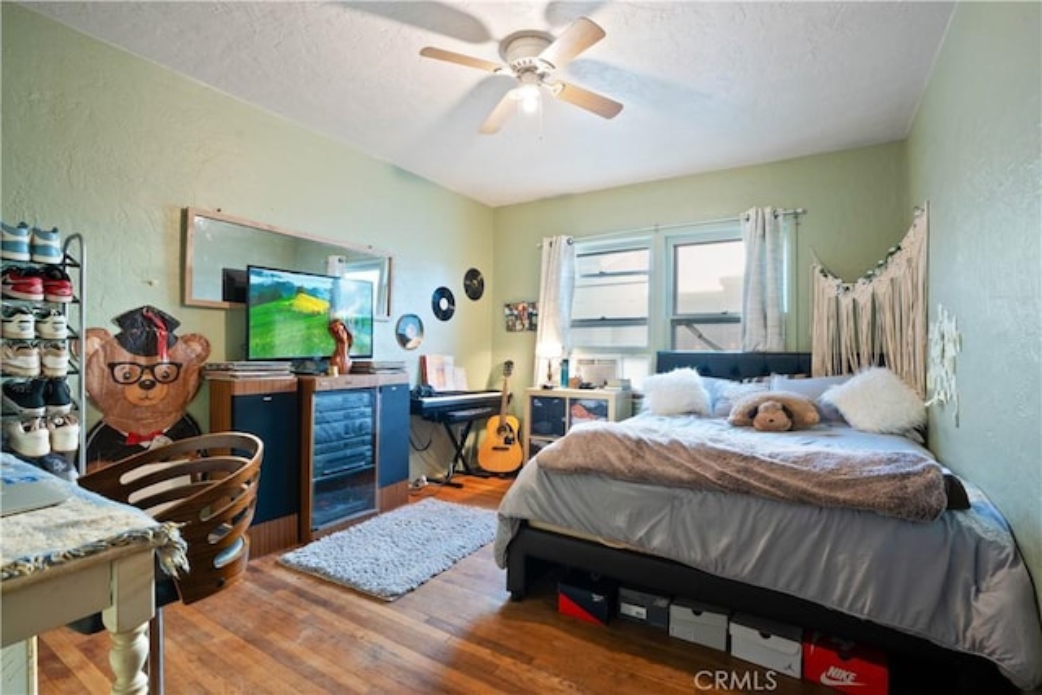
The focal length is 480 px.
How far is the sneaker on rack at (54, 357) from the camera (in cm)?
193.5
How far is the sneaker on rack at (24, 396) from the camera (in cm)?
188.6
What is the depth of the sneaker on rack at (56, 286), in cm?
195.9
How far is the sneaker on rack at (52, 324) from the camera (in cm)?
193.6
